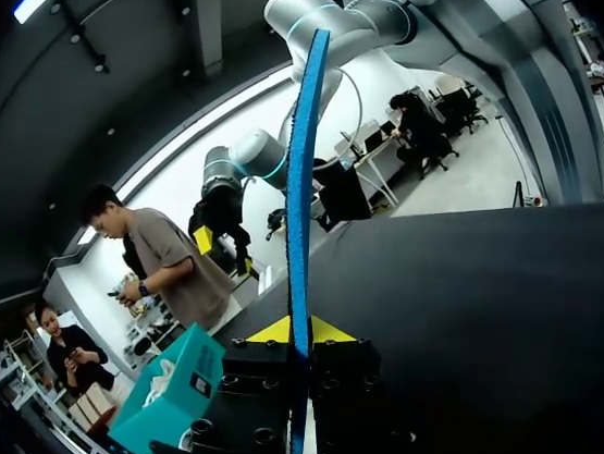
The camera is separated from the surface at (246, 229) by 3046 millimetres.
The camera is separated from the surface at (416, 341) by 252 millimetres.
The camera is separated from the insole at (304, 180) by 81 millimetres.
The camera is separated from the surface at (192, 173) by 2899 millimetres.
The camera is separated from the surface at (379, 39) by 309 millimetres.
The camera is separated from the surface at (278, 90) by 3200 millimetres.
